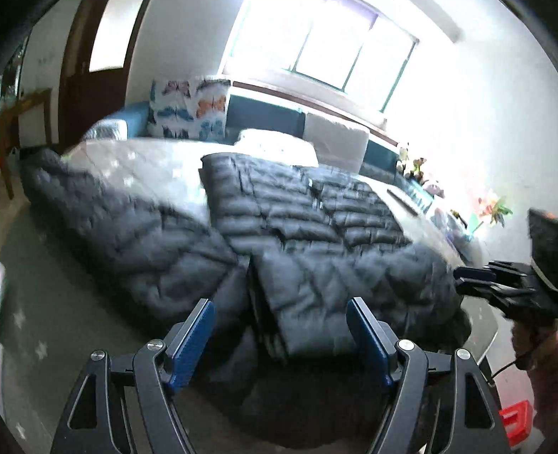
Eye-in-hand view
<question>What distance separates the black puffer jacket near column 315, row 223 from the camera?</question>
<answer>32.9 cm.</answer>
<question>how far is the spot at column 412, row 137 from the grey bed near column 145, row 162 in real life</question>
<answer>The distance is about 262.3 cm.</answer>
<question>Range to the grey bed near column 145, row 162?</question>
<answer>About 38.3 cm from the camera.</answer>
<question>In this picture, how far from the camera is the spot at column 151, row 79?</question>
<answer>Maybe 124.2 cm.</answer>
<question>How long would a straight line from the spot at column 257, row 172 to the black puffer jacket near column 315, row 223 be?</question>
<answer>Straight line: 14.7 cm.</answer>
<question>Give me the depth of the spot at column 368, row 160.</question>
<answer>189.7 cm from the camera.</answer>
<question>Quick one: the spot at column 351, row 183 or the spot at column 223, row 227, which is farther out from the camera?</question>
<answer>the spot at column 351, row 183</answer>
<question>How far back from the lens is the spot at column 410, row 125?</question>
<answer>It's roughly 206.5 cm from the lens.</answer>
